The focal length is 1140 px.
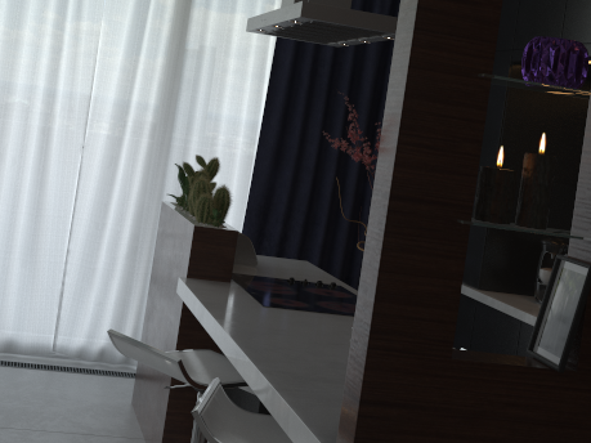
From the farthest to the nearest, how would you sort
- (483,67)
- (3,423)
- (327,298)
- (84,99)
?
(84,99) > (3,423) > (327,298) > (483,67)

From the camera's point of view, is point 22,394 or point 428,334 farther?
point 22,394

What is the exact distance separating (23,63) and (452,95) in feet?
13.6

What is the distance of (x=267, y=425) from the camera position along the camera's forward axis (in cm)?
295

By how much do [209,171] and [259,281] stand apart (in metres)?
0.60

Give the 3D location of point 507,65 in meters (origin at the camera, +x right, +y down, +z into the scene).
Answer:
(1.03, -0.76, 5.45)

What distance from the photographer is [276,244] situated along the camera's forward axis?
20.5 feet

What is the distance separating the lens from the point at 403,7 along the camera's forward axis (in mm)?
2275

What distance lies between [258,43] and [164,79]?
554 mm

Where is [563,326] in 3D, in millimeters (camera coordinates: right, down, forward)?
(550, 213, 2371)

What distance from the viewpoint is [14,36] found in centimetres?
583

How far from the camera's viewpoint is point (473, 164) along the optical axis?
2259 millimetres

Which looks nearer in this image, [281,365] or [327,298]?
[281,365]

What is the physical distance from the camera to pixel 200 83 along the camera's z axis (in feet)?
20.2

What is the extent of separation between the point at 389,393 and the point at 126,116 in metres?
4.01

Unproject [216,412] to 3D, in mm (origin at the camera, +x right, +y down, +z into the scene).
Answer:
(-193, 465, 2860)

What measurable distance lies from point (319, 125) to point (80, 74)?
1.32 metres

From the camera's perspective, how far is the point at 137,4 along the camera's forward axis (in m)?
5.99

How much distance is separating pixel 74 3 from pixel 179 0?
22.0 inches

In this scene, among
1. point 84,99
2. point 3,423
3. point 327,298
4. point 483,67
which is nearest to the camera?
point 483,67

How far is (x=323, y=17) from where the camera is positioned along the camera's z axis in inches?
164

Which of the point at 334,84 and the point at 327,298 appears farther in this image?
the point at 334,84

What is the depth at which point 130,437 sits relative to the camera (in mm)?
4936
